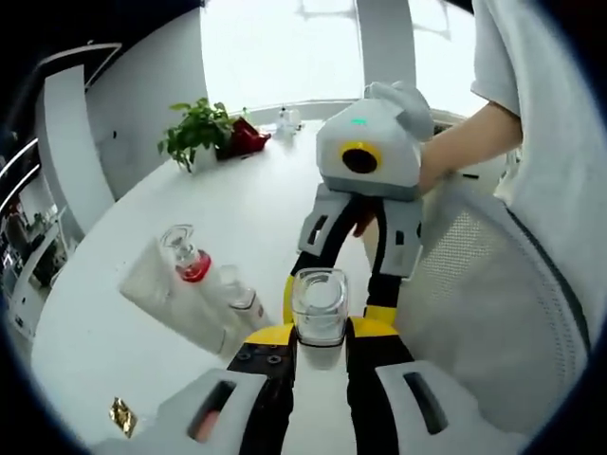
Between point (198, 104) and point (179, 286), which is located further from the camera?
point (198, 104)

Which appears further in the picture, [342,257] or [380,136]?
[342,257]

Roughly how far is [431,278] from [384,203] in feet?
0.522

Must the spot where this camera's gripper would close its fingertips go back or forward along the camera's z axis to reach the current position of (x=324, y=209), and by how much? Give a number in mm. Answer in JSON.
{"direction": "forward", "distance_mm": 43}

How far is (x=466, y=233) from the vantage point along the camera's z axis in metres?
0.180

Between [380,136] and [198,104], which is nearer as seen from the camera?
[380,136]

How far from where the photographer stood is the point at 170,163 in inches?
43.29

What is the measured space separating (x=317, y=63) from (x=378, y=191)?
2.310 metres

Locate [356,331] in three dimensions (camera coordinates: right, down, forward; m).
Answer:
(0.023, 0.051, 0.086)

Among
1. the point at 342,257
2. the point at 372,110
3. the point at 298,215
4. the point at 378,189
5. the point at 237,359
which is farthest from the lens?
the point at 298,215

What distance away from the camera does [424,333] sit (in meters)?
0.217

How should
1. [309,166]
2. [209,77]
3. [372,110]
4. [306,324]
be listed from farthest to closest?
[209,77], [309,166], [372,110], [306,324]

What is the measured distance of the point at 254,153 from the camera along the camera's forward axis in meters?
0.927

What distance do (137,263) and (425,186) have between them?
26.1cm

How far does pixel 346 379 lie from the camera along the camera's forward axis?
0.189m

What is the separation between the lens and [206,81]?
1665mm

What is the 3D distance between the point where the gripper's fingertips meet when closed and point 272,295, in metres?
0.194

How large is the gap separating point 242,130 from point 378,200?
916 mm

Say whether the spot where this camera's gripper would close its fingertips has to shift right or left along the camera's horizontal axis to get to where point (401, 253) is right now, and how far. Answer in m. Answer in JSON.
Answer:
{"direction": "right", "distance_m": 0.070}

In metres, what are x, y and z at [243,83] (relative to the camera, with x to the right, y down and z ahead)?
(-0.725, -1.612, 1.755)

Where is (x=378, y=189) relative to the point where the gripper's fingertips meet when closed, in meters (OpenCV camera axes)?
(0.055, -0.079, 0.017)

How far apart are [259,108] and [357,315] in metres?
2.327

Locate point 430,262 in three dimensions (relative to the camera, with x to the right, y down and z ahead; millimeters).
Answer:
(163, 47, 230)

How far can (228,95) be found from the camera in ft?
5.961

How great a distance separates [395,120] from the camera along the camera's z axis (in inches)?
3.90

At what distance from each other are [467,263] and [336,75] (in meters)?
2.318

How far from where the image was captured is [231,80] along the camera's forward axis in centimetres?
170.6
